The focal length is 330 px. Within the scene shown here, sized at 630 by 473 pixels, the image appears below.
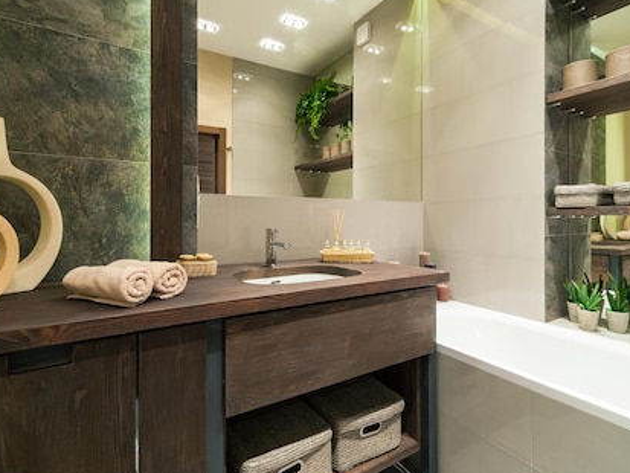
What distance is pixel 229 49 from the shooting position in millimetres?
1507

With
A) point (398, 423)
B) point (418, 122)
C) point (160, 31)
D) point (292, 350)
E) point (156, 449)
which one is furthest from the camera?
point (418, 122)

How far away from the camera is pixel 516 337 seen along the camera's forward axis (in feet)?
5.79

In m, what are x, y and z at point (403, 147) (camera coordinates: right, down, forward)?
(0.59, -0.61, 2.22)

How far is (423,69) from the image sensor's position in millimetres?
2219

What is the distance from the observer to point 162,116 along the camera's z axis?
3.96ft

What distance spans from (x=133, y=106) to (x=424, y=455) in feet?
6.01

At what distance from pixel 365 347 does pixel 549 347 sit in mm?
1088

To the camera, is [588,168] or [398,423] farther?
[588,168]

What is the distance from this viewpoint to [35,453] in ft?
2.25

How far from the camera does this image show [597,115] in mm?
1726

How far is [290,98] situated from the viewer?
5.75 ft

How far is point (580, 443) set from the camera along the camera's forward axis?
1042 mm

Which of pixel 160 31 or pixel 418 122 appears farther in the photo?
pixel 418 122

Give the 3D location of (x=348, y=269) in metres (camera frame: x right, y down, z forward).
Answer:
(0.14, 0.14, 1.47)

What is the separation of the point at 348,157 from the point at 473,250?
3.02ft

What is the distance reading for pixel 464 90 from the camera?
197cm

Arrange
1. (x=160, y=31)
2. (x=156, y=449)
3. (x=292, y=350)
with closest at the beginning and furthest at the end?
(x=156, y=449)
(x=292, y=350)
(x=160, y=31)

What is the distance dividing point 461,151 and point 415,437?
5.05 ft

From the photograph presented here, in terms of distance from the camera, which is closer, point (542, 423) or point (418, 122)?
point (542, 423)

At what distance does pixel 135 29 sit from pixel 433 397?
189 cm

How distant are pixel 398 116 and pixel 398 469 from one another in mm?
1973

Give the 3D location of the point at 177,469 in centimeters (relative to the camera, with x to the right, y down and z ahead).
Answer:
(-34, 56, 85)
